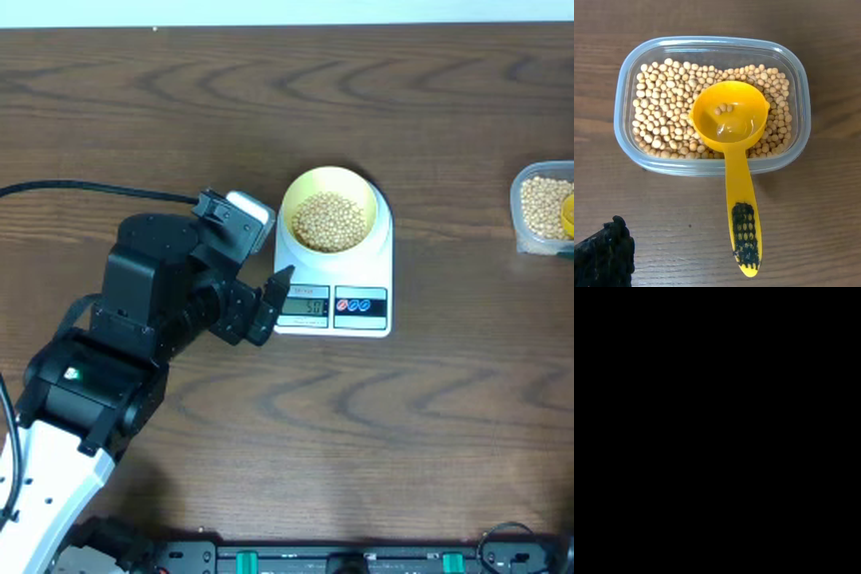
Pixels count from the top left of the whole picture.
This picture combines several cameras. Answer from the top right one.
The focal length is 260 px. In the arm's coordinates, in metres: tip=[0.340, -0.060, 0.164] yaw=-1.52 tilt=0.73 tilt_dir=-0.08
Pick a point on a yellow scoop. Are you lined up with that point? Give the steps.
Yellow scoop: at (729, 120)
Going straight down, the gripper lands at: (736, 229)
Gap right in the image ~ -0.005 m
Gap up in the image ~ 0.097 m
Image right, in the arm's axes = (cos(yaw), sin(yaw)) = (cos(-1.52), sin(-1.52)) = (0.051, -0.999)
Image up, in the arm's axes = (-sin(yaw), cos(yaw)) = (0.999, 0.051)
Move = gap right * image right + gap up * image up = -0.005 * (0.051, -0.999) + 0.097 * (0.999, 0.051) = (0.097, 0.010) m
New position = tip + move = (0.340, -0.060) + (0.097, 0.010) = (0.437, -0.050) m
Distance to move = sqrt(0.097**2 + 0.010**2) = 0.098 m
Lined up (within 0.02 m)? 0.098 >= 0.02, so no
